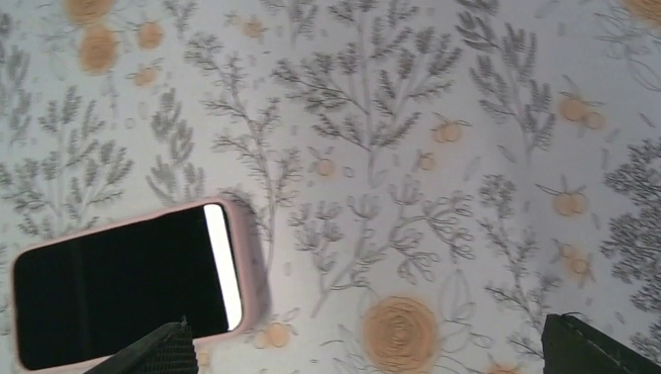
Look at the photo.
**Question:** What's the distance to the spot at pixel [197, 102] from the camera position in cm?
**Answer:** 26.5 cm

**Question:** Farther one, the spot at pixel [252, 176] or the spot at pixel [605, 310]?
**Answer:** the spot at pixel [252, 176]

**Question:** Find the distance between the spot at pixel [197, 102] and the spot at pixel [605, 310]. I need it in cm.
**Answer:** 24.5 cm

**Question:** What's the depth to the spot at pixel [173, 5] in cm?
**Answer:** 27.9 cm

**Question:** Along the viewing direction, how far away is the spot at pixel [24, 368] in cm?
**Answer:** 26.0 cm

**Question:** how far apart the spot at pixel [275, 324] and the spot at pixel [173, 5]
I need it in cm.
**Answer:** 20.4 cm

**Question:** what depth is the spot at pixel [275, 324] at
I need it in cm.
**Answer:** 23.5 cm

